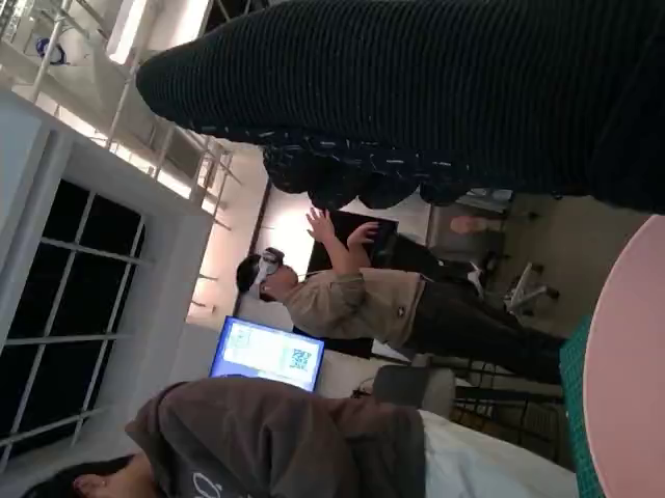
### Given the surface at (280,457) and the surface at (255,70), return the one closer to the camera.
surface at (255,70)

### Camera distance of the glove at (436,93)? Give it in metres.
0.067

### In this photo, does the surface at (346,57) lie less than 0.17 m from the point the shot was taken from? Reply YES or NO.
YES

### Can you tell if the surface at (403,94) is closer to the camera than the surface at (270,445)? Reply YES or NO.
YES

